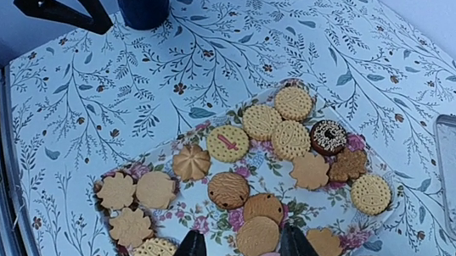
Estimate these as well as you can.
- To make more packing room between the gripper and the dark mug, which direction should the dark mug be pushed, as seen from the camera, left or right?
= left
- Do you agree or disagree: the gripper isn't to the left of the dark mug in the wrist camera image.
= agree
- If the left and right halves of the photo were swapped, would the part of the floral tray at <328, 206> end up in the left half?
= yes
